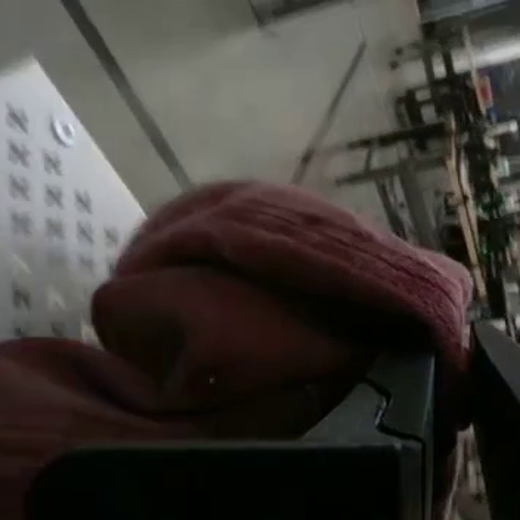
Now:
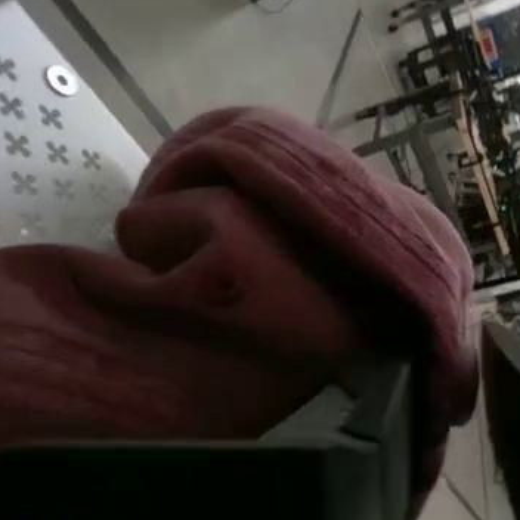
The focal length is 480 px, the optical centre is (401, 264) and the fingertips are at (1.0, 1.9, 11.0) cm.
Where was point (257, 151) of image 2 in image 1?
[247, 223]
